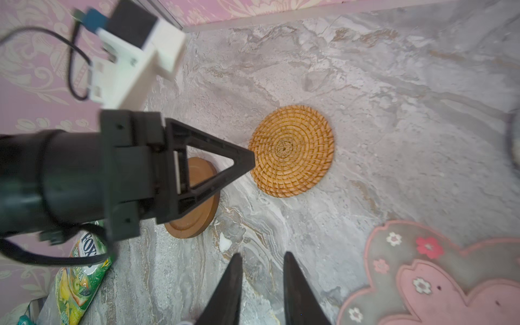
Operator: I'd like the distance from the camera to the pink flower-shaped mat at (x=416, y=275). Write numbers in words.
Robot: fourteen centimetres
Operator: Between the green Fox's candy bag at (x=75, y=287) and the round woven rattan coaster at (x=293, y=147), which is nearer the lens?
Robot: the round woven rattan coaster
